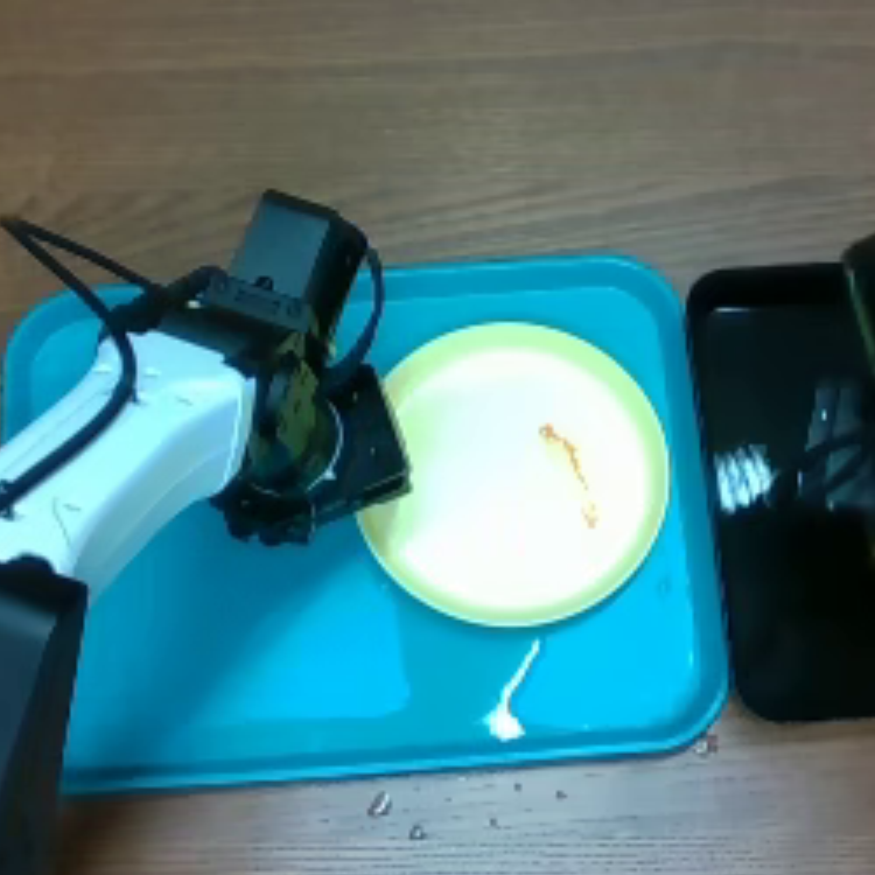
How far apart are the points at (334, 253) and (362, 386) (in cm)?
10.2
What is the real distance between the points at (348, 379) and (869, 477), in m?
0.271
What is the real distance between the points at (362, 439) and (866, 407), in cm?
25.6
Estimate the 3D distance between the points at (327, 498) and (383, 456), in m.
0.036
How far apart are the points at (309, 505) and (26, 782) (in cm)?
35.5
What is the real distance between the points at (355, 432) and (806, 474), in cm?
23.6
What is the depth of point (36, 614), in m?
0.465
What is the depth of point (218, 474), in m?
0.644
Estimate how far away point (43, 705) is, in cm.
47.6
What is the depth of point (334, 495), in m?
0.825
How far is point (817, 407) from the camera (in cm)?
82.9
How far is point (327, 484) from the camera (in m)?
0.819
